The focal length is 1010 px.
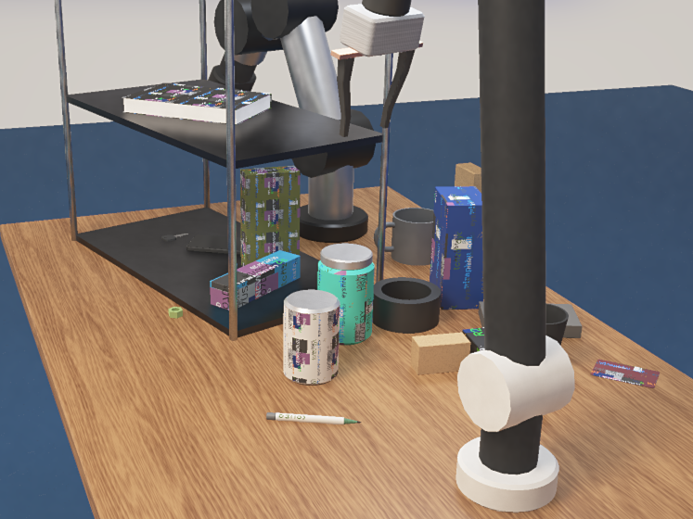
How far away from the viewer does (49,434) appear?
2.58 meters

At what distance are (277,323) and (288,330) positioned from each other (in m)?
0.19

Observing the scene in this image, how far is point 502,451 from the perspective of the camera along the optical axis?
1075 mm

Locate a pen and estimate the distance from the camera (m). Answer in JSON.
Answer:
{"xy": [309, 418], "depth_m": 1.237}

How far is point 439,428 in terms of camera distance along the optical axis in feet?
4.06

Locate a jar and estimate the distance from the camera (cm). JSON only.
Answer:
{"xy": [351, 287], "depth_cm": 141.1}

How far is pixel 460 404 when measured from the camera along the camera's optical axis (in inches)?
50.98

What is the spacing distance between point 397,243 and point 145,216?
52.7 centimetres

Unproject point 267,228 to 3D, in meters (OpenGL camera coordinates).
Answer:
(-0.130, 0.051, -1.656)

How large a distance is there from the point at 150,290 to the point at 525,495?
2.540ft

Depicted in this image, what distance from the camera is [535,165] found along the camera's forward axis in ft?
3.26

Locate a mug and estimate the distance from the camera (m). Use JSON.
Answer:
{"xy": [410, 236], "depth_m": 1.737}

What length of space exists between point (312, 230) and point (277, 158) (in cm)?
44.3

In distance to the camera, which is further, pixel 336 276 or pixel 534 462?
pixel 336 276

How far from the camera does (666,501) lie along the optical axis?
110.3 cm

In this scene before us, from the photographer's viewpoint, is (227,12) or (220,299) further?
(220,299)

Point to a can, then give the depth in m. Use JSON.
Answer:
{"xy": [311, 337], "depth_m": 1.302}

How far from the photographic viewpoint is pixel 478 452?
1.12 m

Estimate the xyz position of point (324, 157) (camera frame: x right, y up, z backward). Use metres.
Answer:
(-0.040, 0.182, -1.786)

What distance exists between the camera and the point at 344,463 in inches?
45.57
